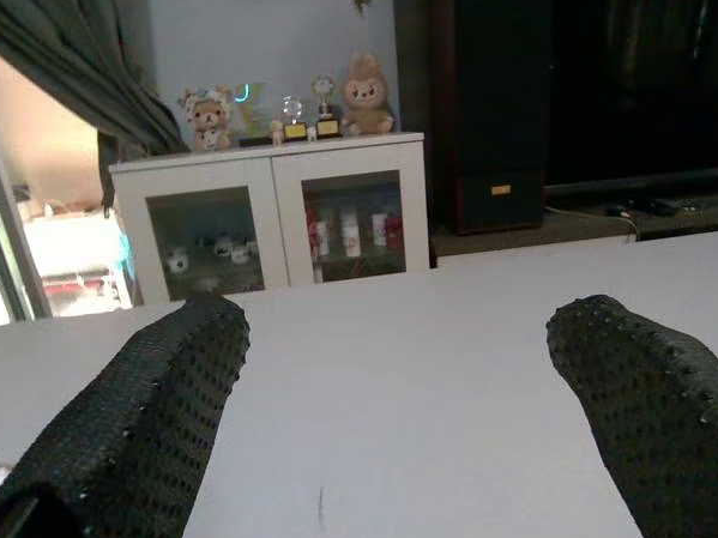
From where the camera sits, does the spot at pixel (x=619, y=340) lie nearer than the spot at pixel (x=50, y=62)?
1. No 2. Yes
2. Yes
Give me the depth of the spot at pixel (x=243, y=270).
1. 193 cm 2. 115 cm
2. 115 cm
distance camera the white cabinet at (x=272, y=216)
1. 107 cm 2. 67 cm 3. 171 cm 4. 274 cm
1. 107 cm
